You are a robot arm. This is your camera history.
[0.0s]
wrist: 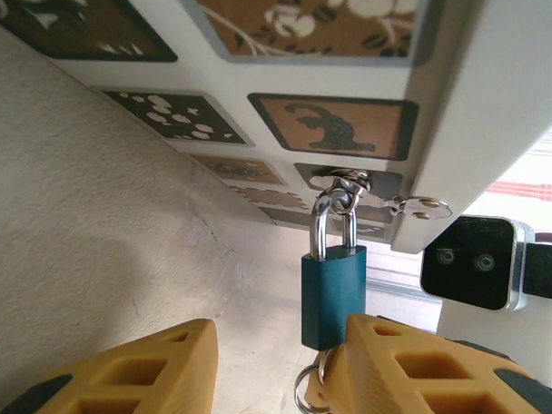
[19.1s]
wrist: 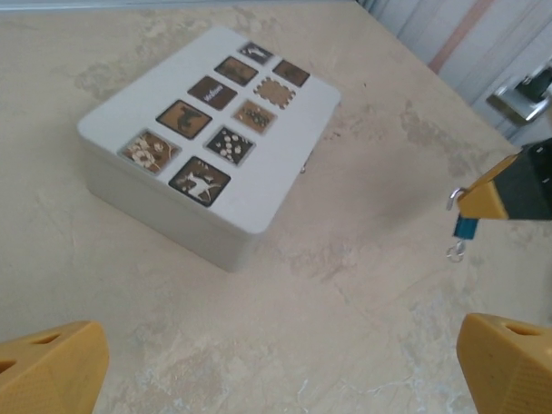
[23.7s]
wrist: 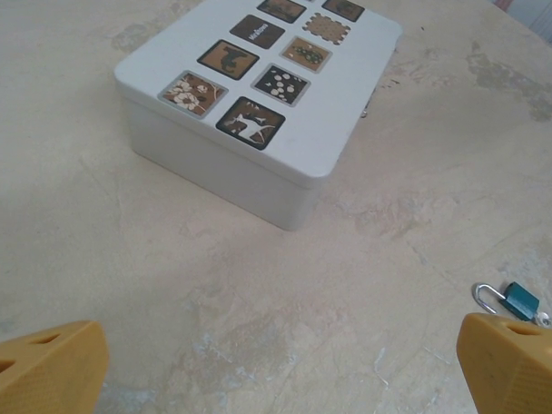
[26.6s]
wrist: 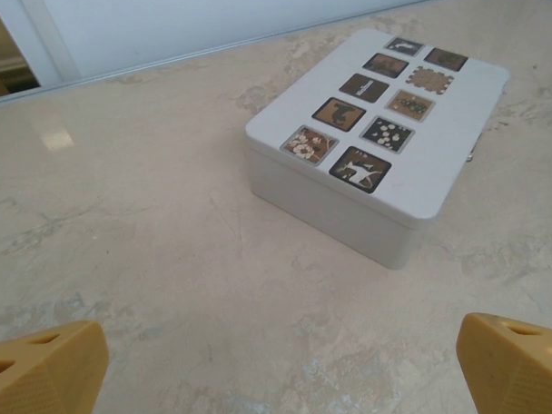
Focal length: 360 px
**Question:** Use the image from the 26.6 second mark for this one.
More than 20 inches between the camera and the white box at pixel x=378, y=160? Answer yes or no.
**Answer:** No.

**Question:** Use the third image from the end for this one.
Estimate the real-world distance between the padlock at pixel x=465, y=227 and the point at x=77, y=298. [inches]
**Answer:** roughly 13 inches

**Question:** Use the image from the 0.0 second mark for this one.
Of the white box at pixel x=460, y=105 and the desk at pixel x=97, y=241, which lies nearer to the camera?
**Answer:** The white box is nearer.

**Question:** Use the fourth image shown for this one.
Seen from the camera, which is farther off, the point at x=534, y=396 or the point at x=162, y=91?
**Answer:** the point at x=162, y=91

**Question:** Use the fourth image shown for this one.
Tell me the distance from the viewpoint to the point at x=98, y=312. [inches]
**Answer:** 12 inches from the camera.

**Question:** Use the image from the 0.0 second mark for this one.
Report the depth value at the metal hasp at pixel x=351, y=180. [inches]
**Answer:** Depth: 3 inches.

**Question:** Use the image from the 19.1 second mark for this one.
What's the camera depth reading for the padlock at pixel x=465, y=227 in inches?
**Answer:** It's about 13 inches away.

